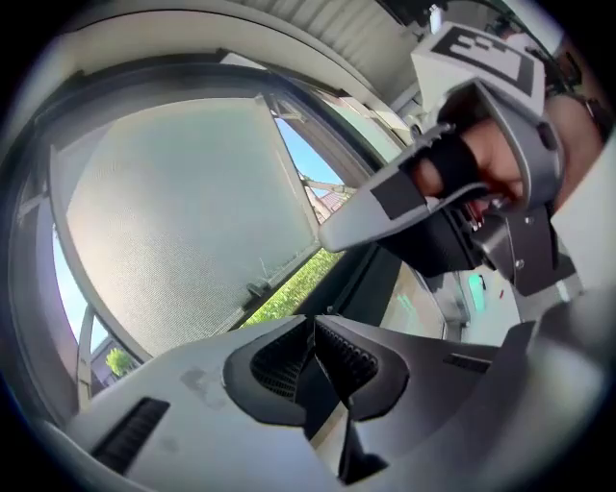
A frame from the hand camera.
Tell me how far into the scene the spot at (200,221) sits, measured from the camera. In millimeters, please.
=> 367
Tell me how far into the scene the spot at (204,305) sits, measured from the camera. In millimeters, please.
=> 356
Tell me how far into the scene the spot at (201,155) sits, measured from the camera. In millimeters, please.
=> 357
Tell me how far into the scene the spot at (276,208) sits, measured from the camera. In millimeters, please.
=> 560
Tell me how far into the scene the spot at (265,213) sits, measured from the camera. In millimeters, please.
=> 524
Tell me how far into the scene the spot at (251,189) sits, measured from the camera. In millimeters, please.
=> 487
